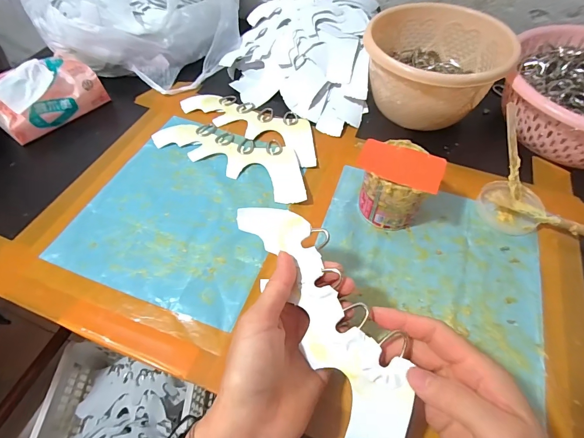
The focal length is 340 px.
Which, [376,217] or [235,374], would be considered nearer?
[235,374]

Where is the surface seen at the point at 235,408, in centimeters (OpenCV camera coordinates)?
(-3.4, 11.4, 20.3)

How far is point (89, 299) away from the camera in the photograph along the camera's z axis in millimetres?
331

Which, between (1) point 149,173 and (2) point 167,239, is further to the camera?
(1) point 149,173

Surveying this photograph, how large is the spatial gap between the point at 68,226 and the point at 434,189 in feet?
1.261

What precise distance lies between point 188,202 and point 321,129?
0.665 feet

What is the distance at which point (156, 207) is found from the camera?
39.4 cm

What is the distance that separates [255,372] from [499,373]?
0.152 metres

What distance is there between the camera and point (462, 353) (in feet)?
0.734

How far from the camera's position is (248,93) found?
0.502 metres

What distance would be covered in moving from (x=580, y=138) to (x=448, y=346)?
0.306 meters

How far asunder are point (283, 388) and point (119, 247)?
239 mm

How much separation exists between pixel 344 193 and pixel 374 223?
55 millimetres

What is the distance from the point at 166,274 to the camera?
13.50 inches

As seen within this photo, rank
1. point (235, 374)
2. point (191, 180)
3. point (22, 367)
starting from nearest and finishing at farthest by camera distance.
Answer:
point (235, 374)
point (191, 180)
point (22, 367)

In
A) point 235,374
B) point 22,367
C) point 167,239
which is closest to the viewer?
point 235,374

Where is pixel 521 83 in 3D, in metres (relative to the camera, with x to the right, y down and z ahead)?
(0.259, -0.153, 0.382)

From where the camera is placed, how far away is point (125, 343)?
0.306m

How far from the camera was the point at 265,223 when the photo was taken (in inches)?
10.79

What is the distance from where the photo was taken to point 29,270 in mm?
346

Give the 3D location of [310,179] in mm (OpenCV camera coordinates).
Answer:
(22, -48, 412)

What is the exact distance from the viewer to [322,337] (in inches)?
9.66
